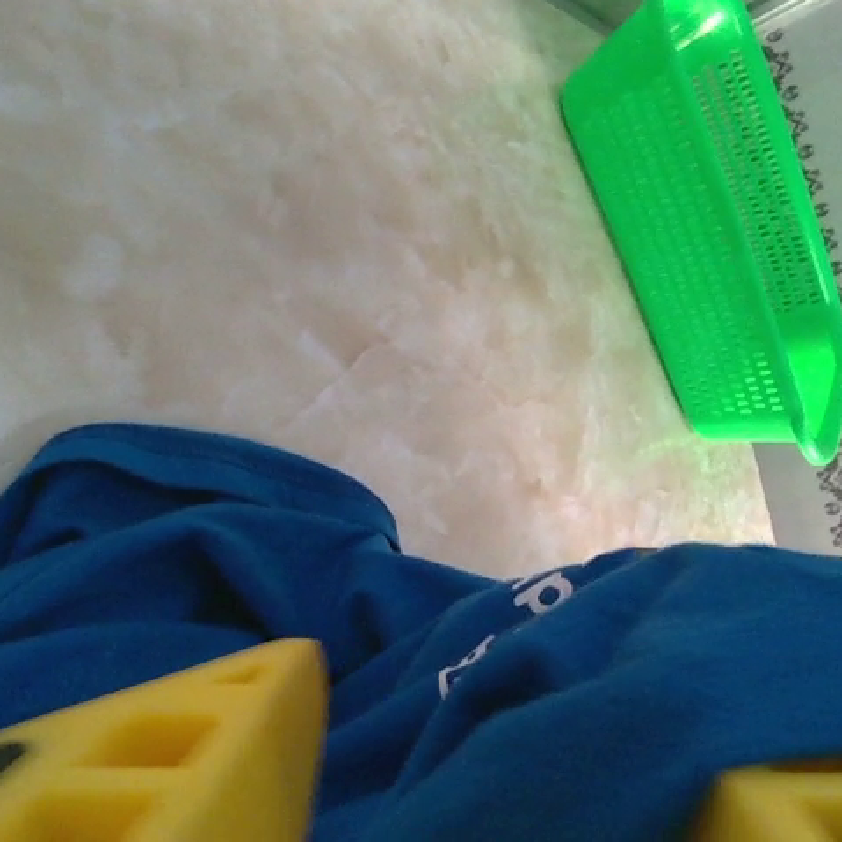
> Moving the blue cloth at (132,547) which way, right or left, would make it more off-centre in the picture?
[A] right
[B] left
B
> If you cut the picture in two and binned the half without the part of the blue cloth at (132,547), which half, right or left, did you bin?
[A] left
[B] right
B
